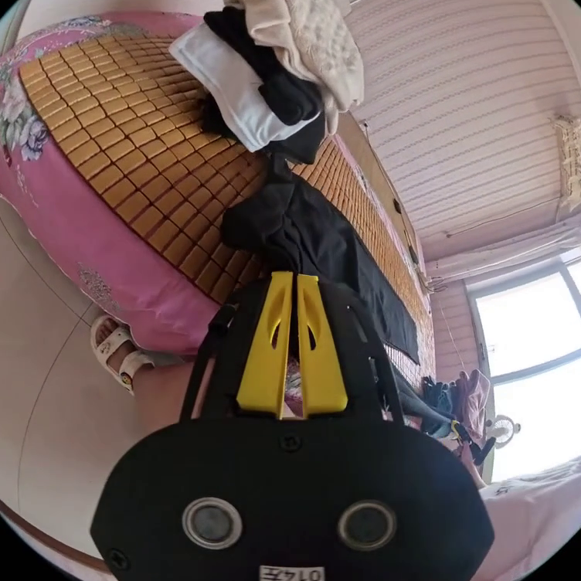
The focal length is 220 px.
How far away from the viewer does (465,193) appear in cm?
161.6

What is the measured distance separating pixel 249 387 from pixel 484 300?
9.509 feet

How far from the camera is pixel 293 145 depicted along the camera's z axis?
0.353m

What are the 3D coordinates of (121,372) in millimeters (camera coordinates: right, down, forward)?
(-441, 224, 450)

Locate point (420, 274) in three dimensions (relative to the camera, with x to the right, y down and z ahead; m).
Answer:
(1.031, -0.110, 1.533)

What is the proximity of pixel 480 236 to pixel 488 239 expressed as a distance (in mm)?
124

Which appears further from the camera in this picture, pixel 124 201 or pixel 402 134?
pixel 402 134

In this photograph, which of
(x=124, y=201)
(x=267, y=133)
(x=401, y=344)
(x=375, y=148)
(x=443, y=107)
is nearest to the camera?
(x=124, y=201)

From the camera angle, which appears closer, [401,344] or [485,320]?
[401,344]

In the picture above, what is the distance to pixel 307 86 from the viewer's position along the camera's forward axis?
0.729 ft

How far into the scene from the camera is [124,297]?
0.226m

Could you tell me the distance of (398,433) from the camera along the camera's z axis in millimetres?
49

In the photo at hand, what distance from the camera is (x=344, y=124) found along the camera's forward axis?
1.082m

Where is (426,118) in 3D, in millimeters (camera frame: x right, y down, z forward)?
(1143, -1415, 1224)

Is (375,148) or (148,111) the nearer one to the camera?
(148,111)

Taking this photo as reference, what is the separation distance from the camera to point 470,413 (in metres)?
0.744

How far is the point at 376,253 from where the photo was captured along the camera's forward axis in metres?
0.795

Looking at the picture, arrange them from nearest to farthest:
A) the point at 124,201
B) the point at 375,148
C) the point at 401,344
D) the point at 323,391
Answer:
the point at 323,391 < the point at 124,201 < the point at 401,344 < the point at 375,148

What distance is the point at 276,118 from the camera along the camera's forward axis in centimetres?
25.8

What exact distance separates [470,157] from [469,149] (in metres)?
0.082

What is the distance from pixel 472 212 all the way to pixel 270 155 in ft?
8.114

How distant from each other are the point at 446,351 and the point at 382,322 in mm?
1760

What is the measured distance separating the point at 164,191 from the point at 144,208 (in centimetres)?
3.6
